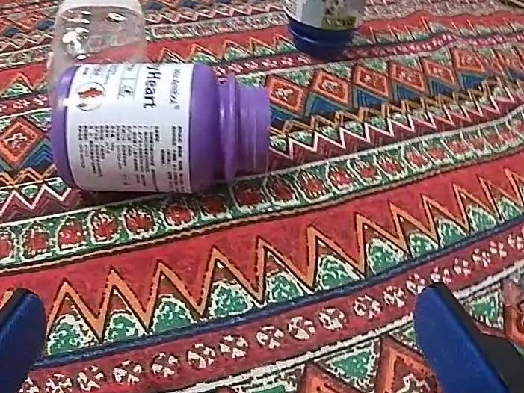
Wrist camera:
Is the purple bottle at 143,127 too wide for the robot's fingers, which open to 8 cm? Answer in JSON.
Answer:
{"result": false}
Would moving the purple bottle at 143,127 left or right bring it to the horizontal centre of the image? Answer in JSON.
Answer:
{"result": "right"}
